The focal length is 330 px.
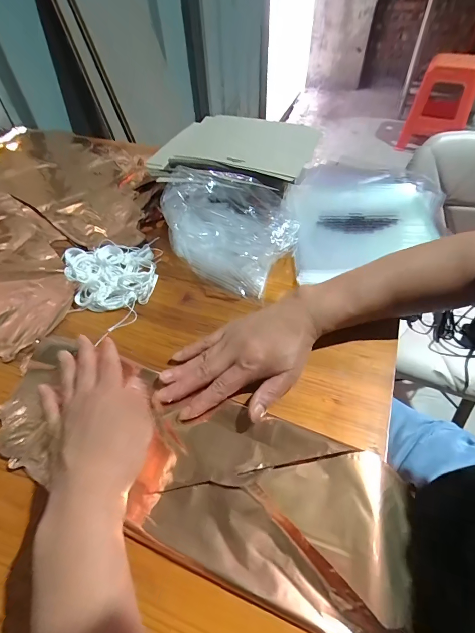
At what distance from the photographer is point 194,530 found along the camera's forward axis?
0.256 metres

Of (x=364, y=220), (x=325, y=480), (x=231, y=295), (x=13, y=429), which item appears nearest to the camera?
(x=325, y=480)

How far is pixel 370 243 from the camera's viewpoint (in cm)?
48.3

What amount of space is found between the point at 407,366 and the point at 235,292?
0.461 meters

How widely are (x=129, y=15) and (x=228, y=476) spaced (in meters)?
1.200

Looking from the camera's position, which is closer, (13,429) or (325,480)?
(325,480)

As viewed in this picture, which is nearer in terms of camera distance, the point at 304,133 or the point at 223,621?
the point at 223,621

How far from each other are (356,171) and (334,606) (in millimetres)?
611

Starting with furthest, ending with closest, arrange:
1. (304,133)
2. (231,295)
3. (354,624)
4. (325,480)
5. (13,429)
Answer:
(304,133)
(231,295)
(13,429)
(325,480)
(354,624)

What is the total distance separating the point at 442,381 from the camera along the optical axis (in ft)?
2.150

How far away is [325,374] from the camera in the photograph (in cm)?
34.5

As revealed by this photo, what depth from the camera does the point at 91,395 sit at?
28.5 cm

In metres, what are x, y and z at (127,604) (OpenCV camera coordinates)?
(-0.062, 0.161, 0.185)

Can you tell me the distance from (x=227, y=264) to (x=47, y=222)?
0.314 metres

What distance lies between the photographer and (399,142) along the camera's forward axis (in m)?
2.246

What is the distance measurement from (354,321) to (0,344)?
1.301 ft

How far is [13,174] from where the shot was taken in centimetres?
64.2

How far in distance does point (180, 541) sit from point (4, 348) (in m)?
0.285

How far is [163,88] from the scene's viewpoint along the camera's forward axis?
1093 millimetres

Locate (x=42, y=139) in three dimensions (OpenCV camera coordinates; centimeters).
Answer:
(-43.8, -39.9, 74.4)

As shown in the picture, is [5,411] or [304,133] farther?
[304,133]

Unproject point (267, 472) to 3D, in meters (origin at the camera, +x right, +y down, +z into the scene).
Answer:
(0.026, 0.133, 0.280)

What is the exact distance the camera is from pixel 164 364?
35.9 centimetres
